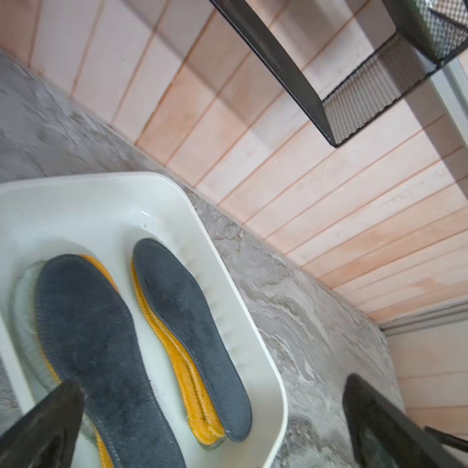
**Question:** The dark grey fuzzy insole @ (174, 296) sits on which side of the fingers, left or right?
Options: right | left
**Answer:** left

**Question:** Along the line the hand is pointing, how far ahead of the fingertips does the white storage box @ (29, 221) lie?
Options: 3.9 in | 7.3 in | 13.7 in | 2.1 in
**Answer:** 7.3 in

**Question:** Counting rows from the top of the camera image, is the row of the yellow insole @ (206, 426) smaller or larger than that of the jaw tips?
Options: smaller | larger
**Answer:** larger

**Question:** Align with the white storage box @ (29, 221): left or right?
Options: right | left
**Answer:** left

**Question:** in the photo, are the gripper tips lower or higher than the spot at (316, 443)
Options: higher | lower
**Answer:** higher

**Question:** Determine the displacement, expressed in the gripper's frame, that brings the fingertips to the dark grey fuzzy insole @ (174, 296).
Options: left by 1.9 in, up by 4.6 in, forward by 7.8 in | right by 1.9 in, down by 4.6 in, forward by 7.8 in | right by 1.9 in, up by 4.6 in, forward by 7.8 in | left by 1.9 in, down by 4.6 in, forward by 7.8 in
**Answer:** left by 1.9 in, down by 4.6 in, forward by 7.8 in

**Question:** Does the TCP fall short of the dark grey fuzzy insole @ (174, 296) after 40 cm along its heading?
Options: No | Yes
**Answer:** No

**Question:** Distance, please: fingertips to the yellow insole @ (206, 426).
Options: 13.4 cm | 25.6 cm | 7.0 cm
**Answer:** 25.6 cm

